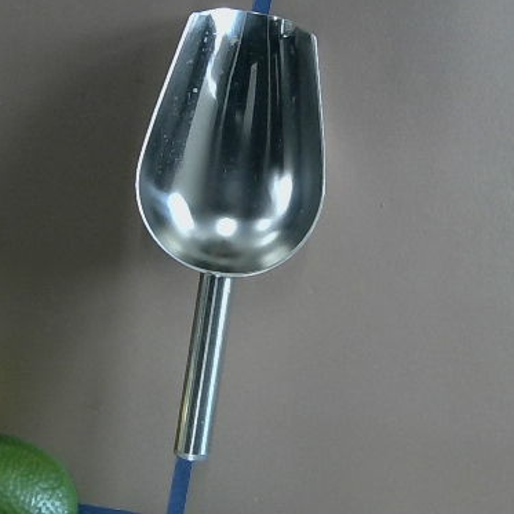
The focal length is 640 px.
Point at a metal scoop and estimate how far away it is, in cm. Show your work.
Position in the image: (232, 163)
Edges: (150, 234), (309, 234)
Size in the image = 309 - 150 = 159 px
Real size: about 8.3 cm
Distance = focal length * real size / size in the image = 640 * 8.3 / 159 = 33.4 cm
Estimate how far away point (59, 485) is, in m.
0.354
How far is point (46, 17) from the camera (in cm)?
37.0
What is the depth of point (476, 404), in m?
0.380
